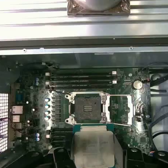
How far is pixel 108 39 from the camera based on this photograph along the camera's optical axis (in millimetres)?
185

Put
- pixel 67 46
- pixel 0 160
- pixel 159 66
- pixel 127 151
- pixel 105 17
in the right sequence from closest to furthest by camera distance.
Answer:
pixel 127 151 → pixel 67 46 → pixel 0 160 → pixel 159 66 → pixel 105 17

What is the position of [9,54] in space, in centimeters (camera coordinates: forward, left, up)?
(18.9, 9.8, 3.9)

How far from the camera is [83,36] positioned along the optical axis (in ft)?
1.191

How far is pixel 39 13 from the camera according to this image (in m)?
0.370

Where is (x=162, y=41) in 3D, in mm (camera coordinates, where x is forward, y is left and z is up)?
(183, -100, 54)

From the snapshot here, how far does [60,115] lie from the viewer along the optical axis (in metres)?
0.326

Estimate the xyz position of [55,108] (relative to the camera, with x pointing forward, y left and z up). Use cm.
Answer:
(32.5, 6.3, -5.4)

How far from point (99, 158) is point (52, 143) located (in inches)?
7.55

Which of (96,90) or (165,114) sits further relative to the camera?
(96,90)

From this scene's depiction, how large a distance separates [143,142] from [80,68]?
21.7cm

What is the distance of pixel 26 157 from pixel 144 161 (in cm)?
8.7

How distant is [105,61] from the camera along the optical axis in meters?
0.279

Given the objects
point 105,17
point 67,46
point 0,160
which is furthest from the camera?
point 105,17

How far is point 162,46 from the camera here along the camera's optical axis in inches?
7.21

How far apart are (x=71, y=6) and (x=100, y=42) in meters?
0.231

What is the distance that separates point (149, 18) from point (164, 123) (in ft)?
0.861

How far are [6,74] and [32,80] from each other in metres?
0.088

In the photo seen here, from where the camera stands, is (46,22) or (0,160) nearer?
(0,160)

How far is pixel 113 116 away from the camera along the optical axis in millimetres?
324

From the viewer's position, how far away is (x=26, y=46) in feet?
0.617

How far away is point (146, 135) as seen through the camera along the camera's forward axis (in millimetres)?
318

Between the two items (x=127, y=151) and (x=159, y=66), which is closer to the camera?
(x=127, y=151)
